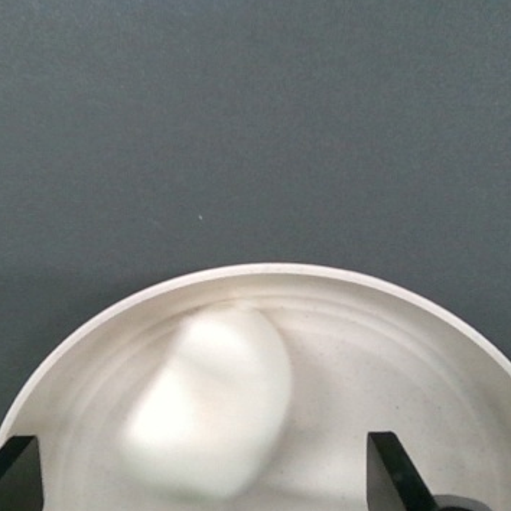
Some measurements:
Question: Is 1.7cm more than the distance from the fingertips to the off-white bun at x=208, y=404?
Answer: No

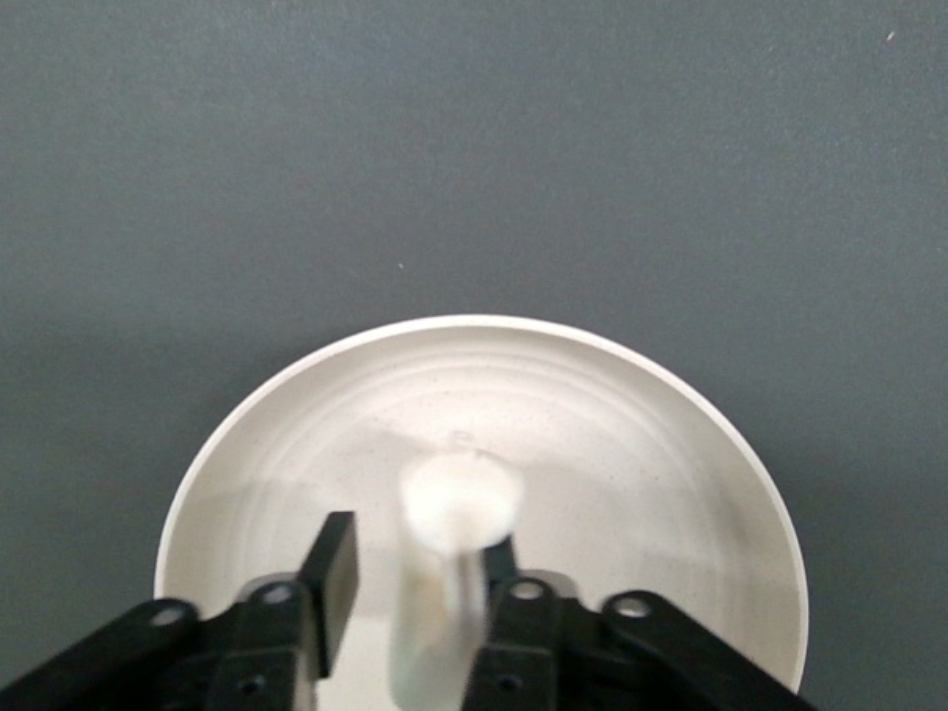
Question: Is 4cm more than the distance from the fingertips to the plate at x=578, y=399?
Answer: No

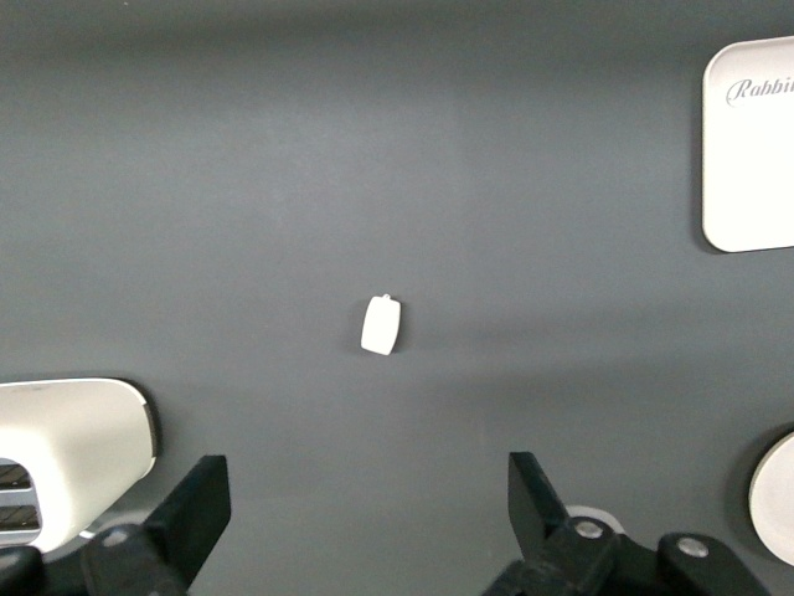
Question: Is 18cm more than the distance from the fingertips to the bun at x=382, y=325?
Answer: No

